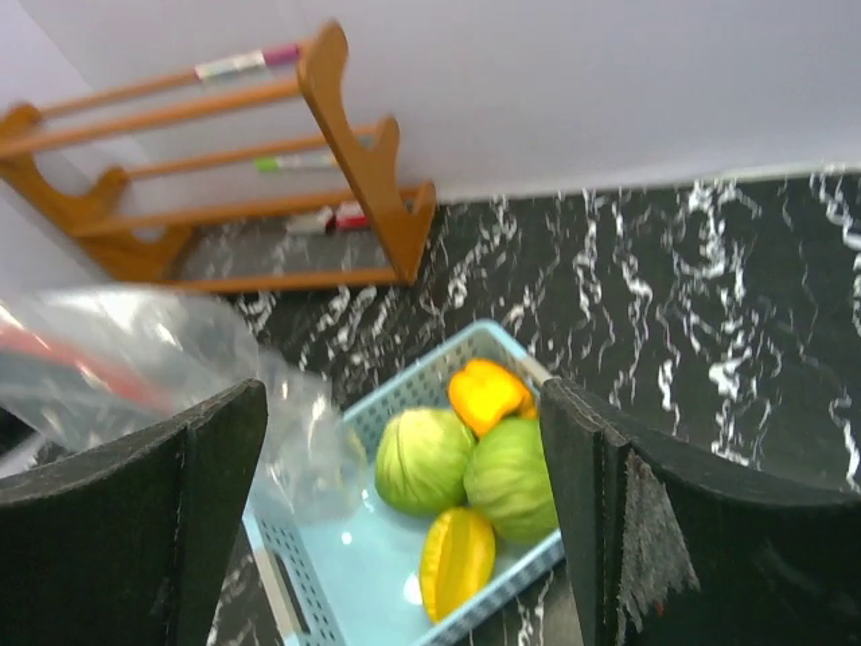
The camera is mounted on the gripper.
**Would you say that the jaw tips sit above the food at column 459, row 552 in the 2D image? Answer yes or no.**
yes

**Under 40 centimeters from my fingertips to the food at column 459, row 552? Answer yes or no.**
yes

